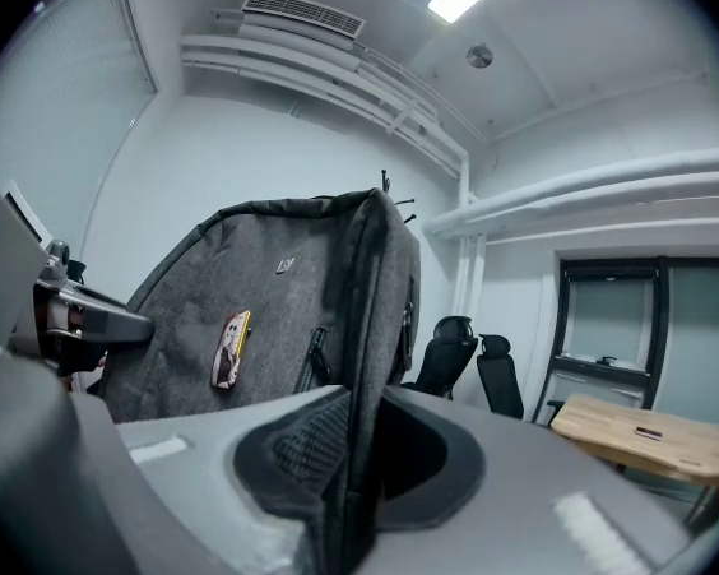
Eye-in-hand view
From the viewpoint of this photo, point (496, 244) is 169.9 cm away.
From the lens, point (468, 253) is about 179.4 cm away.
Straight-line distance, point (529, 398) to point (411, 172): 249.5 cm.
